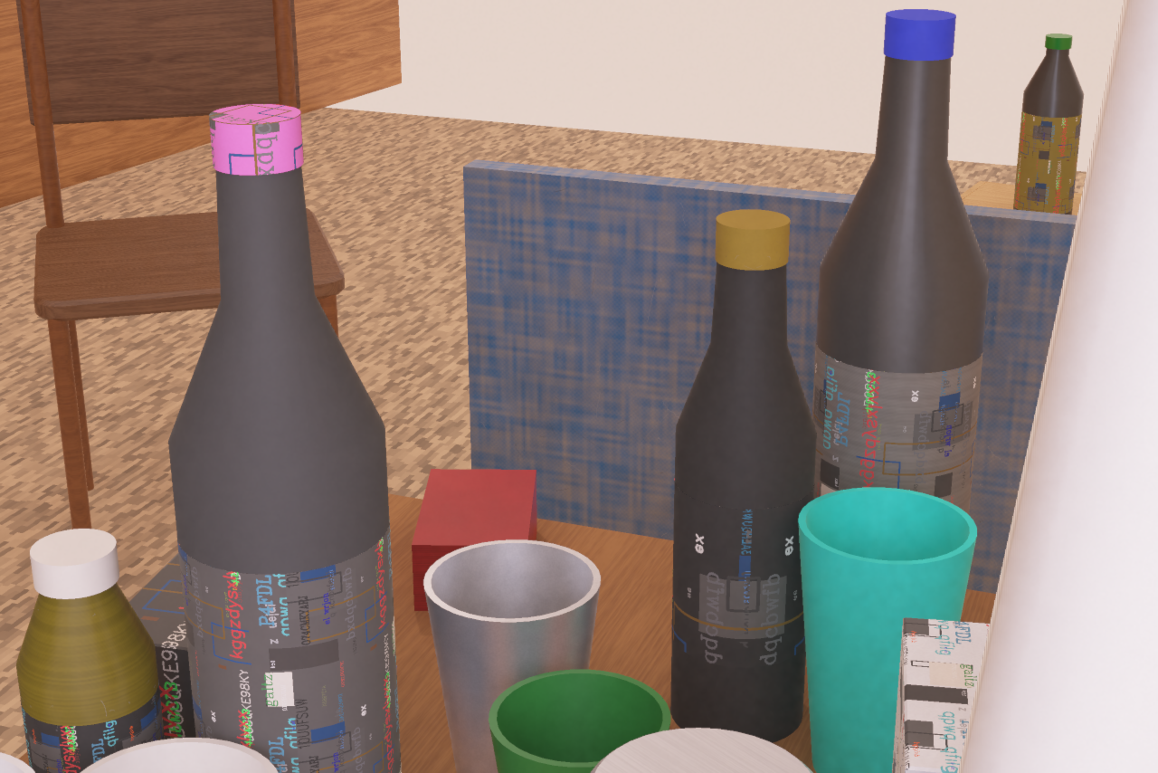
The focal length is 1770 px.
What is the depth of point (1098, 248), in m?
0.337
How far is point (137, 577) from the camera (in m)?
2.687
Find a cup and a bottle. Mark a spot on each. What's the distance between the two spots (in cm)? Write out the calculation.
Cup: pixel (872, 609), depth ~ 69.9 cm
Bottle: pixel (743, 500), depth ~ 73.2 cm
Offset in the image plane ~ 6.3 cm
Depth offset = 73.2 - 69.9 = 3.3 cm
Distance = sqrt(offset in the image plane**2 + depth offset**2) = sqrt(6.3**2 + 3.3**2) = 7.1 cm
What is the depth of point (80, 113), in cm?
277.3
